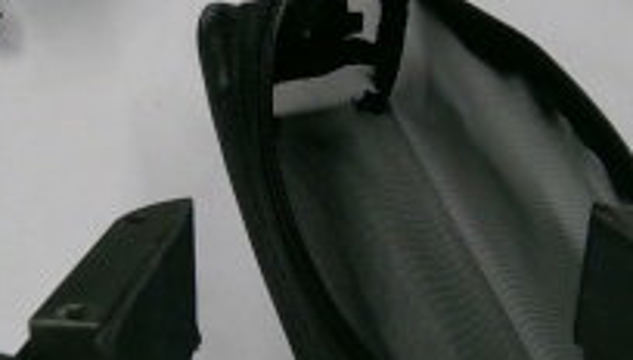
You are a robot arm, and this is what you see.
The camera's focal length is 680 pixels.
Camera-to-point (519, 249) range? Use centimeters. About 20.6cm
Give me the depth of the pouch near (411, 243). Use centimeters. About 21.7cm
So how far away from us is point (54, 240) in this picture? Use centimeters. About 22.1cm
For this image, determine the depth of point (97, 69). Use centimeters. About 26.8cm
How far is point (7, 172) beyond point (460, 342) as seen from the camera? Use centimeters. About 4.2cm
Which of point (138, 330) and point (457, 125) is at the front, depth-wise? Point (138, 330)
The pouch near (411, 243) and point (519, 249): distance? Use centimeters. About 3.4cm
